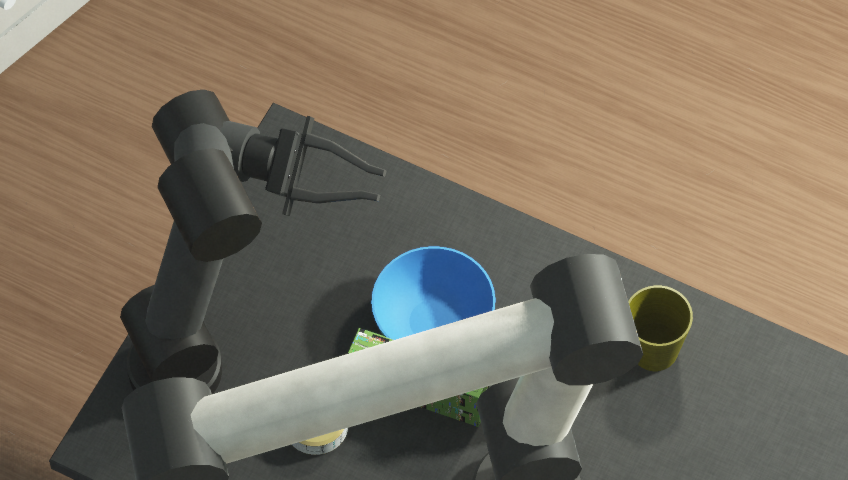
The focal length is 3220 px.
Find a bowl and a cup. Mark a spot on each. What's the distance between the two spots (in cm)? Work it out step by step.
Bowl: pixel (429, 291), depth ~ 436.4 cm
Cup: pixel (660, 325), depth ~ 432.4 cm
Offset in the image plane ~ 31.4 cm
Depth offset = 436.4 - 432.4 = 4.0 cm
Straight-line distance = sqrt(offset in the image plane**2 + depth offset**2) = sqrt(31.4**2 + 4.0**2) = 31.7 cm
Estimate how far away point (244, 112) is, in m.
5.260
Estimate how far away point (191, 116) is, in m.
4.189
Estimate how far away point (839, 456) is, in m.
4.246
